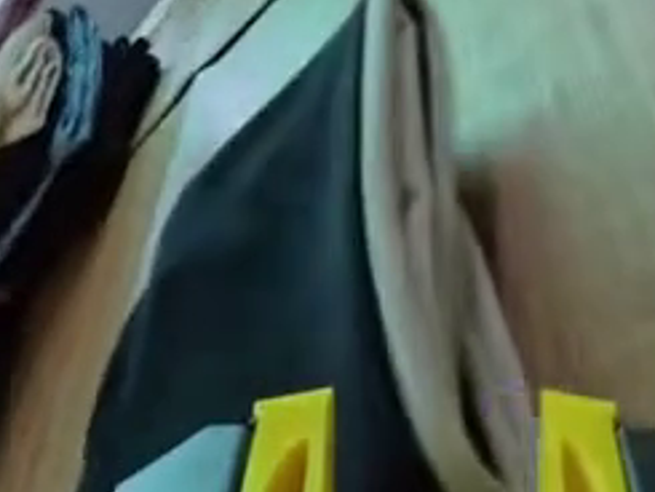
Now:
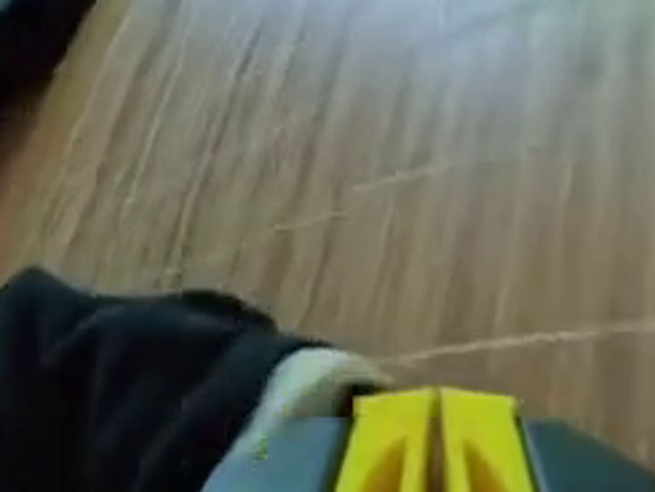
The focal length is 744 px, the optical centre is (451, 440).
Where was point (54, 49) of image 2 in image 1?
[105, 195]
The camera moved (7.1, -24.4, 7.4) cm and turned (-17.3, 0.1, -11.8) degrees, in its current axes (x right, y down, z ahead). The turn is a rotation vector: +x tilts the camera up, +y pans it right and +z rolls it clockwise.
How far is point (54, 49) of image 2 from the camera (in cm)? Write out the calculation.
In image 1: (105, 195)
Lens distortion: too large to triangulate
Depth ≈ 68.4 cm
